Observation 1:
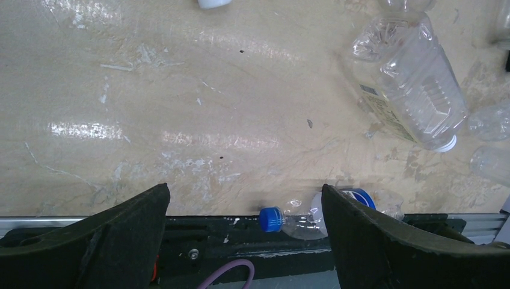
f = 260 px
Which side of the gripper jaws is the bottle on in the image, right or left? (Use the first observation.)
Right.
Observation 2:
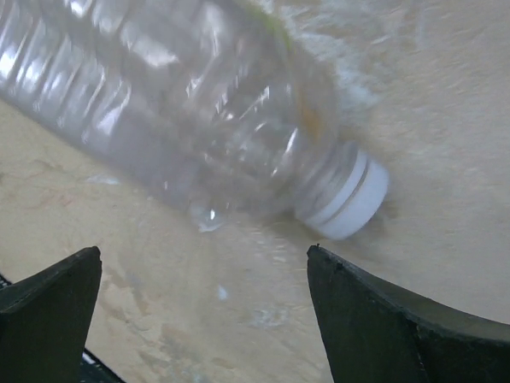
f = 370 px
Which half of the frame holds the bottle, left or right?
Left.
